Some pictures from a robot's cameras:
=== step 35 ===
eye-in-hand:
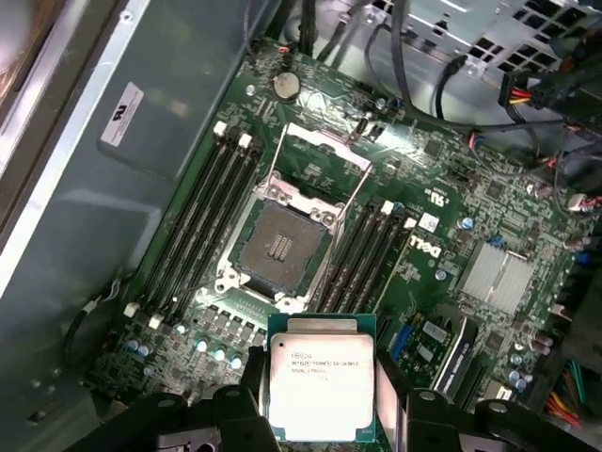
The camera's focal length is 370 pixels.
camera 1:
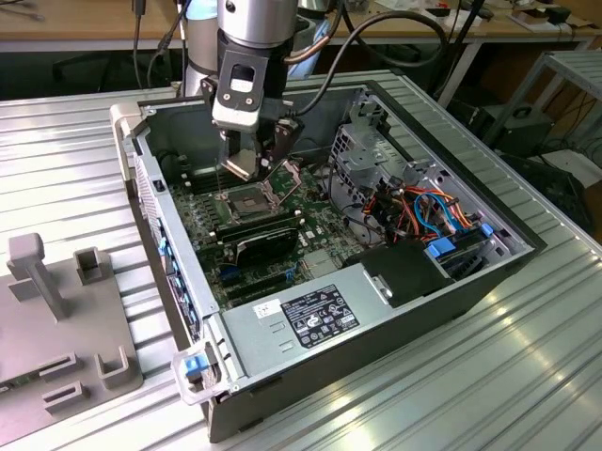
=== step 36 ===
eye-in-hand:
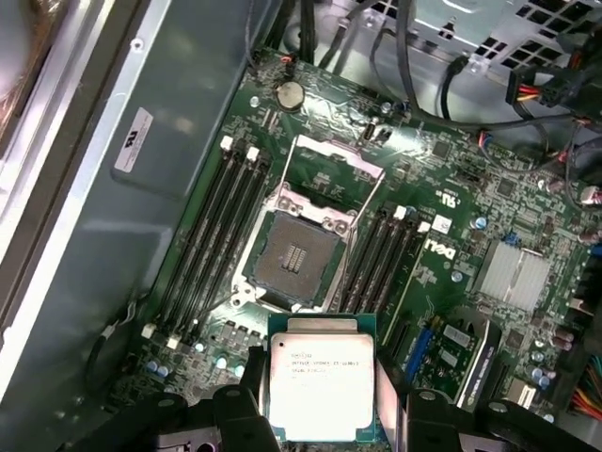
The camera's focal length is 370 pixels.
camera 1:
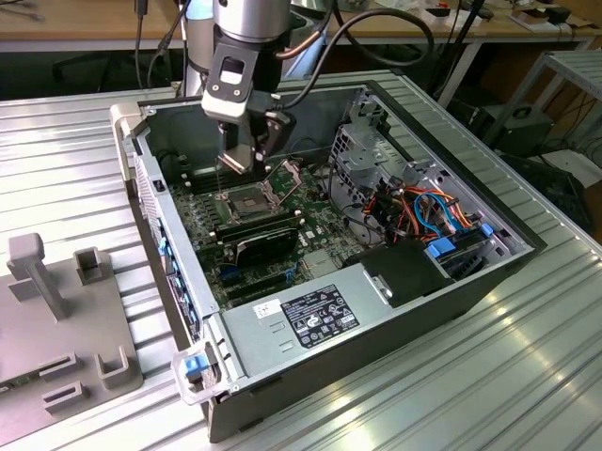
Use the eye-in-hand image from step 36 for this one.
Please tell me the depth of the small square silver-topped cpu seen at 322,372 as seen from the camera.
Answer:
14.5 centimetres.
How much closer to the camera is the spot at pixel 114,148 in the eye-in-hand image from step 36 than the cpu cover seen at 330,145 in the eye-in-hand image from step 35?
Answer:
7.4 centimetres.
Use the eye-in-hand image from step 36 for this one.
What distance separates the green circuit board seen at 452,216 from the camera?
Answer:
28.5 centimetres.
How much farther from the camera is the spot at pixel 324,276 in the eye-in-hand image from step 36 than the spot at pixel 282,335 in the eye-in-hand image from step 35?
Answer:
13.4 centimetres.
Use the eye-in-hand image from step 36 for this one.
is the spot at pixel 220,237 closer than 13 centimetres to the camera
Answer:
No.
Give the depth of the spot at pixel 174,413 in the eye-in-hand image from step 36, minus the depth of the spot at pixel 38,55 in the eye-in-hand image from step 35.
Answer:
-20.7 centimetres.
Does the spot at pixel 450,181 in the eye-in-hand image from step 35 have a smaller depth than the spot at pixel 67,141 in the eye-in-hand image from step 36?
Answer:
No.
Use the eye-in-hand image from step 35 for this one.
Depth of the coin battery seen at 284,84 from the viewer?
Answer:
28.0 centimetres.
